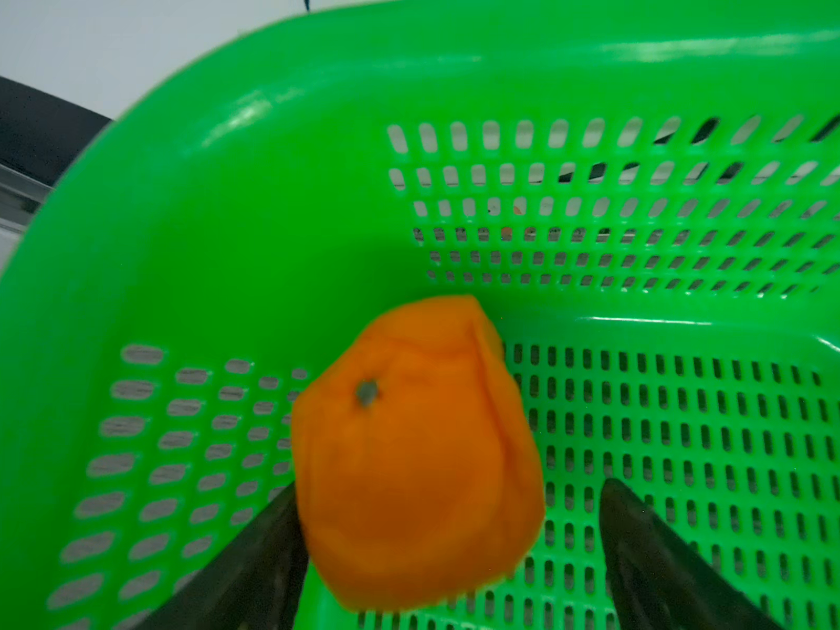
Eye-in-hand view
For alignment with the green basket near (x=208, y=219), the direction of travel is left.
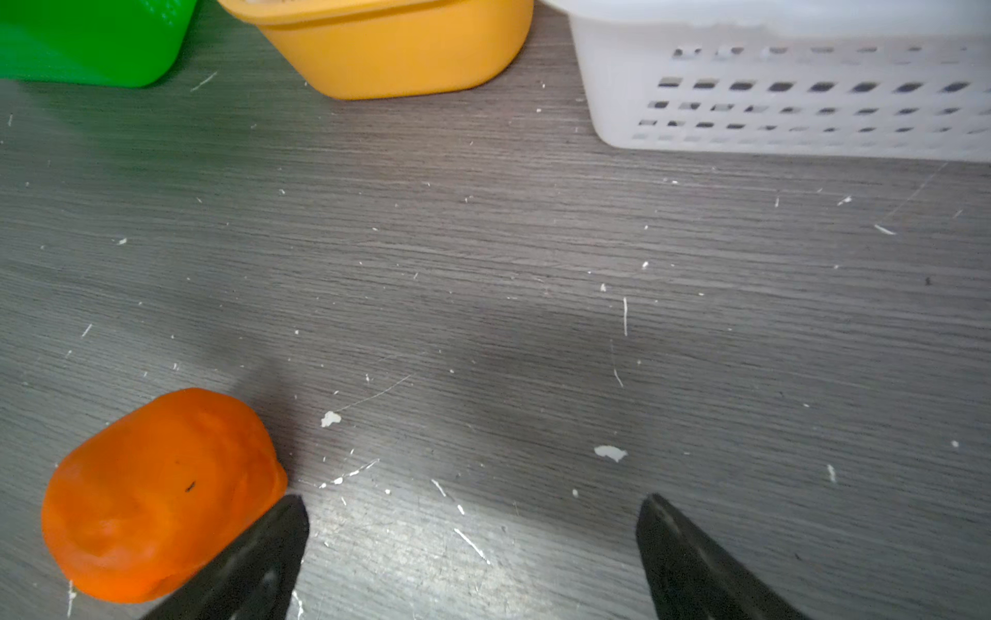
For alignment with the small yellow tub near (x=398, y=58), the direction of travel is left.
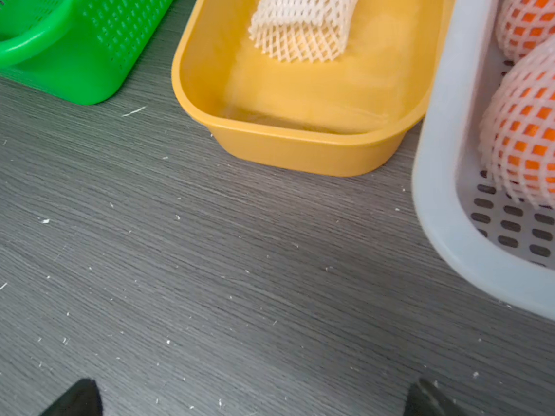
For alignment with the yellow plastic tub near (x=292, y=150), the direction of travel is right.
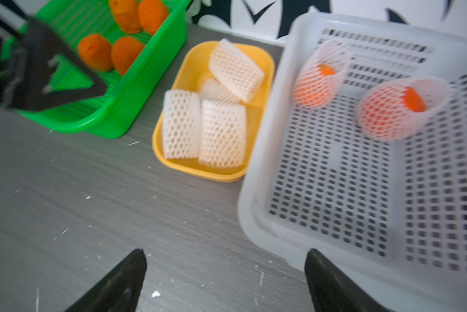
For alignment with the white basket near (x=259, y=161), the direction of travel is right.
